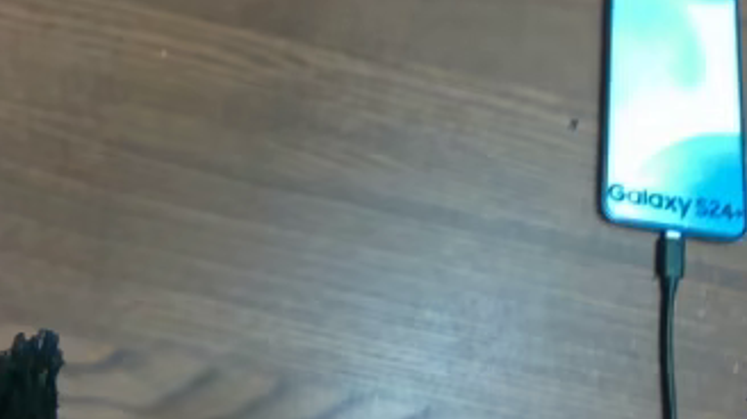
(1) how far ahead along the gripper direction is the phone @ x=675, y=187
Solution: Close to 0.246 m.
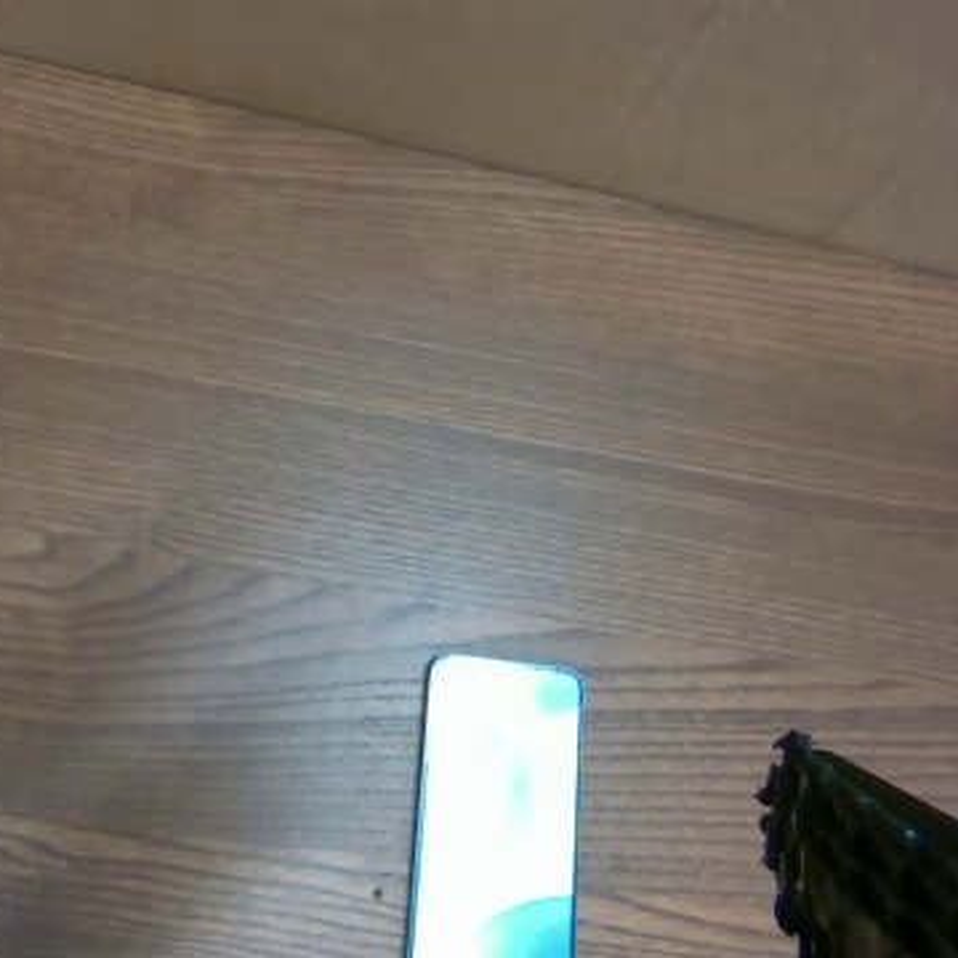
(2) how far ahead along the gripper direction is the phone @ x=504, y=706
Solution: Close to 0.246 m.
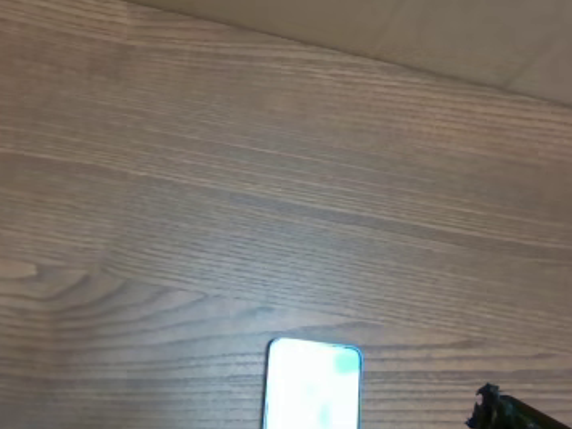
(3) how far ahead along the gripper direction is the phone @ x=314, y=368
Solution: Close to 0.246 m.
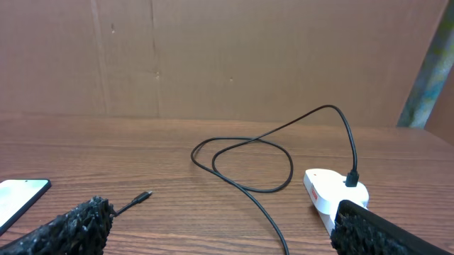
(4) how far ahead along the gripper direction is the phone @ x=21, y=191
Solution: Close to 0.200 m.
